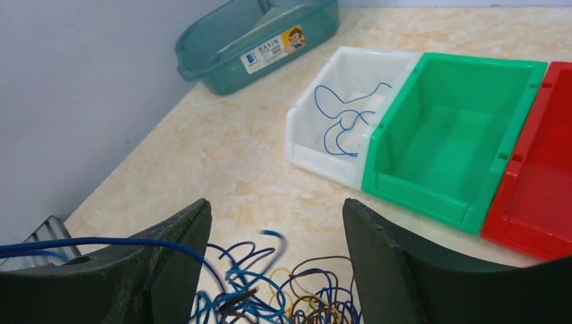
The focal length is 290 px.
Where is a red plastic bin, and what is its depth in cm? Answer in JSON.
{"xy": [535, 215], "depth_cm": 28.0}
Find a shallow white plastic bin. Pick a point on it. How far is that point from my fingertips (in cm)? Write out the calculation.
Where the fingertips would meet: pixel (278, 204), depth ≈ 14.9 cm
Shallow white plastic bin: pixel (336, 114), depth ≈ 44.4 cm
Ahead = object depth − fingertip depth = 44.4 − 14.9 = 29.5 cm
Right of the fingertips ≈ 8.1 cm
Down from the fingertips ≈ -9.6 cm
Distance = √(ahead² + right² + down²) = √(29.5² + 8.1² + (-9.6)²) = 32.1 cm
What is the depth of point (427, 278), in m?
0.065
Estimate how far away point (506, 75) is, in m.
0.305
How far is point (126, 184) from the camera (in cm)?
56.6
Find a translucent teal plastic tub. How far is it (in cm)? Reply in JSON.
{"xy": [291, 30], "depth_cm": 52.9}
